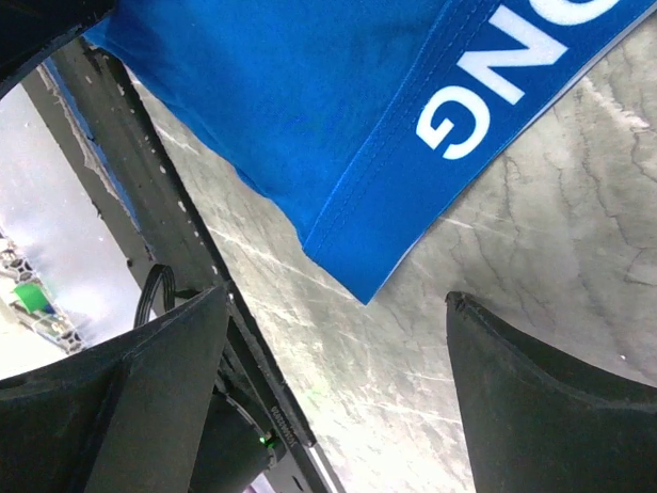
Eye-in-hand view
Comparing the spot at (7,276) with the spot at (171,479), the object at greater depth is the spot at (7,276).
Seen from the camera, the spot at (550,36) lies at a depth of 9 centimeters.
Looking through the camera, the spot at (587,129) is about 10 centimeters away.
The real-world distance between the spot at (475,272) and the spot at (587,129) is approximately 5 centimeters.
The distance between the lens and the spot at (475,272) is 14 centimeters.
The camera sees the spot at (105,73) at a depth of 22 centimeters.
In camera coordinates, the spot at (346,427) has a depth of 25 centimeters.
